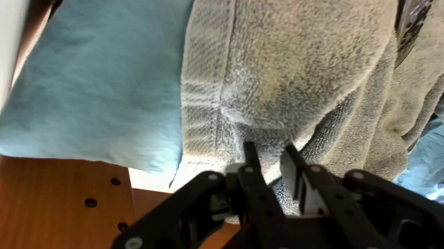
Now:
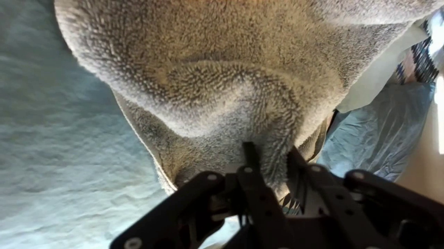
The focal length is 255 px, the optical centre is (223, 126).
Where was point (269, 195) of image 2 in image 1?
on the gripper
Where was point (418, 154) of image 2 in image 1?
out of view
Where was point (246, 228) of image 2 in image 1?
on the gripper
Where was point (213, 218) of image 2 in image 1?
on the gripper
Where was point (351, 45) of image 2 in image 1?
out of view
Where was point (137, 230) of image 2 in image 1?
on the gripper
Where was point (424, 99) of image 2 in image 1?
out of view
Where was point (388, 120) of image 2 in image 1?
out of view
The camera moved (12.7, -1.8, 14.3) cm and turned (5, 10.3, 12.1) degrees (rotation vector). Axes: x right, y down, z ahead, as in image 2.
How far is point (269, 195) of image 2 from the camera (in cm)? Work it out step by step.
Match in image 1: it moves with the camera, so can't triangulate
Depth ≈ 9.9 cm
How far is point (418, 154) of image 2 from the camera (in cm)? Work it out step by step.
Match in image 1: out of view, so can't triangulate
Depth ≈ 116.5 cm
